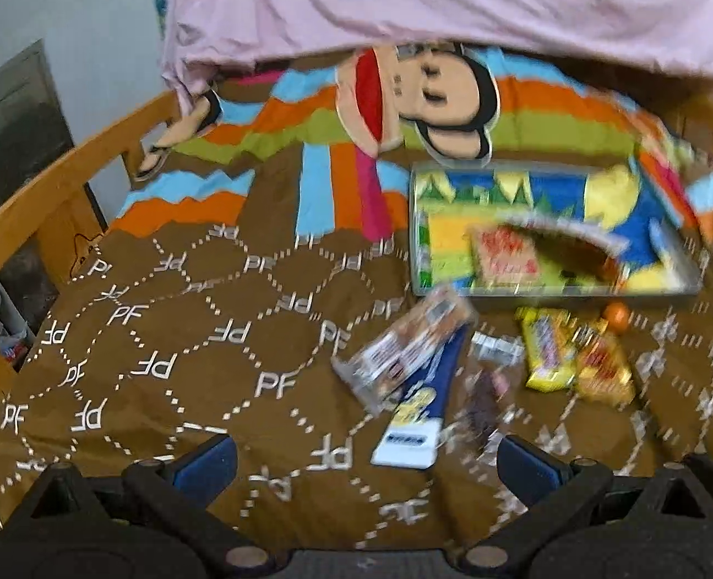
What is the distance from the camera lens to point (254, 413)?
0.28 m

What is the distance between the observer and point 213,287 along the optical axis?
0.38 meters

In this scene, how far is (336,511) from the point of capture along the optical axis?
23.9 centimetres

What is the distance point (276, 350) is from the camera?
330 mm

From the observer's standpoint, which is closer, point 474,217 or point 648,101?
point 474,217

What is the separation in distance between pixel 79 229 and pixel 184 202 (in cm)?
16.8

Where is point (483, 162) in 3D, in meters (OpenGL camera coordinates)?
(0.192, 0.199, -0.586)

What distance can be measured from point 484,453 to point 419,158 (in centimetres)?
45.0

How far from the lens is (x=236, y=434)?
26.7 cm

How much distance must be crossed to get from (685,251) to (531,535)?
1.674 feet

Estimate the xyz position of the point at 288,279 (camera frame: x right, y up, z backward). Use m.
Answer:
(-0.070, 0.011, -0.419)

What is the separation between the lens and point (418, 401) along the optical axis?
0.30 m

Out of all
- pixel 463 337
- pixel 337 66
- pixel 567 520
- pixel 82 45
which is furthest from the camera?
pixel 82 45

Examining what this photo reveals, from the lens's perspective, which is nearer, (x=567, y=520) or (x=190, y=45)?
(x=567, y=520)

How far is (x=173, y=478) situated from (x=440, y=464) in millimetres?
214

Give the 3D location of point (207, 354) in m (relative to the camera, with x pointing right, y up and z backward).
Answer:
(-0.120, -0.050, -0.312)

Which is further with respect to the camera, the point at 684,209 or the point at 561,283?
the point at 684,209

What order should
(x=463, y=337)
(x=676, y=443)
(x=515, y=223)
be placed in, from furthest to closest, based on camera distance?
(x=515, y=223), (x=463, y=337), (x=676, y=443)

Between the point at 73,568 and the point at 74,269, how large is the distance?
1.758 ft

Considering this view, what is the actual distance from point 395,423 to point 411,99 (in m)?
0.54

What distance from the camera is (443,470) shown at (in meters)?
0.25

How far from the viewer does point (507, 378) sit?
1.071 feet

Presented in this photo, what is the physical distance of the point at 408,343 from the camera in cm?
32.4
